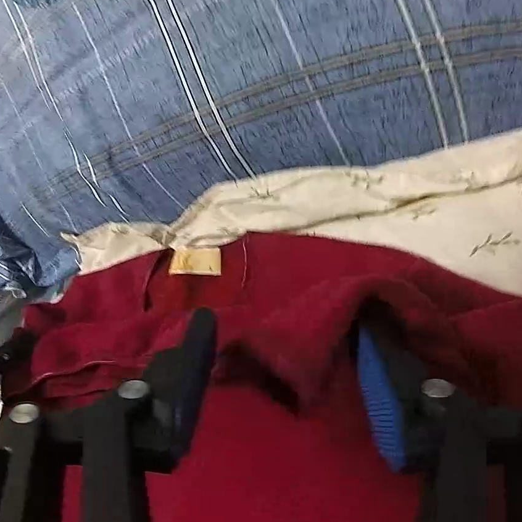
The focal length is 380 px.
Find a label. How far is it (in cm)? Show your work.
Position in the image: (195, 261)
Edge pixels: (169, 261), (221, 261)
Apparent size = 221 - 169 = 52 px
Actual size ≈ 3.9 cm
Depth = focal length · actual size / apparent size = 380 · 3.9 / 52 = 28.5 cm
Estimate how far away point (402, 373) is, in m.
0.08
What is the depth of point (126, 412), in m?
0.07
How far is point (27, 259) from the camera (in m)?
0.48
